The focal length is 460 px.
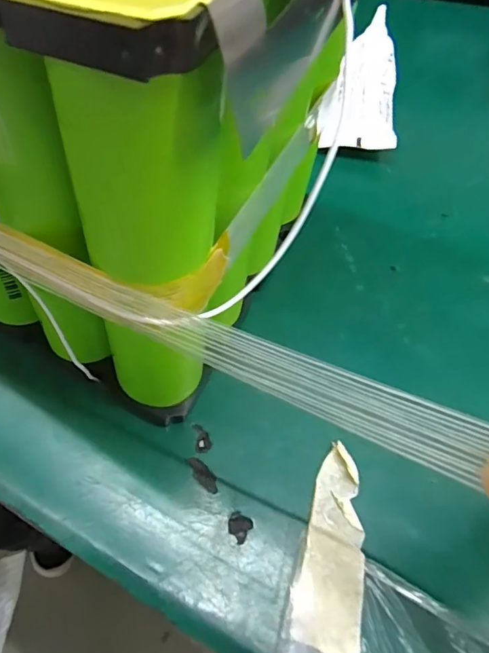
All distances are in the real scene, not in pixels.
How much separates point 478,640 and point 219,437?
8.5cm

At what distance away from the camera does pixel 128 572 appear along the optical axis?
0.491ft

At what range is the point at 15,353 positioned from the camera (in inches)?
7.08

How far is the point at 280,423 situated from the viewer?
184 millimetres

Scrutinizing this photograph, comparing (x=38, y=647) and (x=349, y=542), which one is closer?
(x=349, y=542)

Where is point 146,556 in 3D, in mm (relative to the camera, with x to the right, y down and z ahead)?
(-34, 70, 153)

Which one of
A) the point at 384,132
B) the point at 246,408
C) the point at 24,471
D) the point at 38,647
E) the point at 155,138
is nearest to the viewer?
the point at 155,138

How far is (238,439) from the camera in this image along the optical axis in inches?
7.02

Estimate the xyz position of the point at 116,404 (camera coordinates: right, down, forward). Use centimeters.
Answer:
(-5.2, 2.8, 17.7)

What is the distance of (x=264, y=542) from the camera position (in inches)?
6.32

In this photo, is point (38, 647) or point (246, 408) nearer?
point (246, 408)

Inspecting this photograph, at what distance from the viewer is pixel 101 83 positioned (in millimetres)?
65

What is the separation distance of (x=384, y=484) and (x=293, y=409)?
37mm

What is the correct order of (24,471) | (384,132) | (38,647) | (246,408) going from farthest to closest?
(38,647)
(384,132)
(246,408)
(24,471)

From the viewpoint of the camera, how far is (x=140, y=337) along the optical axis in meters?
0.164

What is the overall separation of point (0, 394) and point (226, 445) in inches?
3.53

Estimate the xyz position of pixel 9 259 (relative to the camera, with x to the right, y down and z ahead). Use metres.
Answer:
(-0.071, -0.021, 0.123)

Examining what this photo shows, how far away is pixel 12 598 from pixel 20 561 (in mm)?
25

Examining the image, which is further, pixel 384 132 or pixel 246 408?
pixel 384 132

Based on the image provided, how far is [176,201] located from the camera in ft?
0.308

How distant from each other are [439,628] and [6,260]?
0.159 meters

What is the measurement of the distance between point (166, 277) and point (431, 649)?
125 mm

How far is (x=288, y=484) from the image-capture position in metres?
0.171
